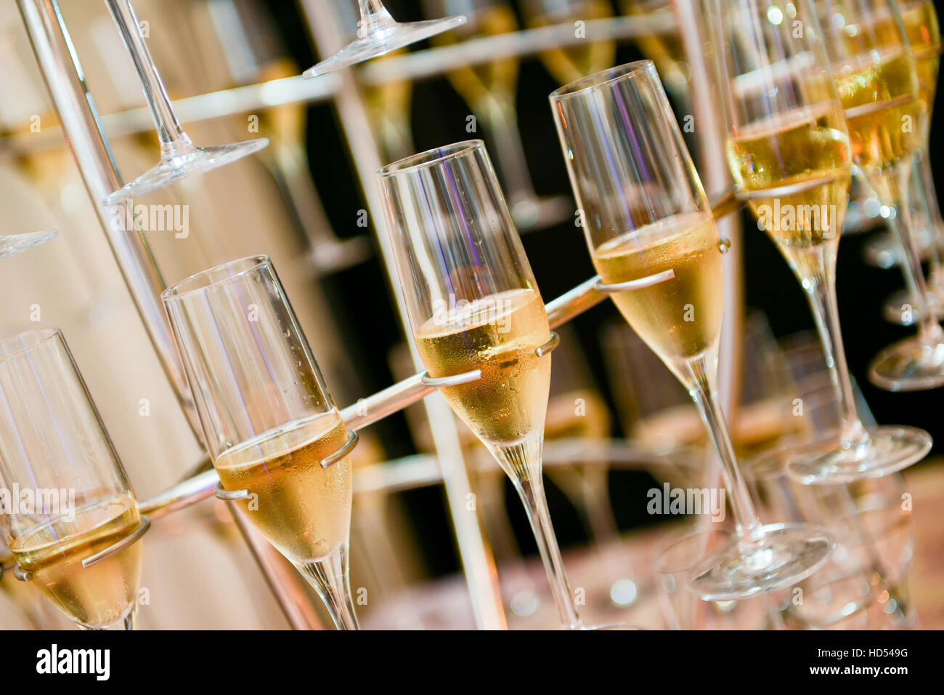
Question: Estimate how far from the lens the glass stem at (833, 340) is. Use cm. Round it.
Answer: 67

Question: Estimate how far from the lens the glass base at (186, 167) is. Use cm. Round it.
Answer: 60

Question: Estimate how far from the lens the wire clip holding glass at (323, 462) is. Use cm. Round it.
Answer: 56

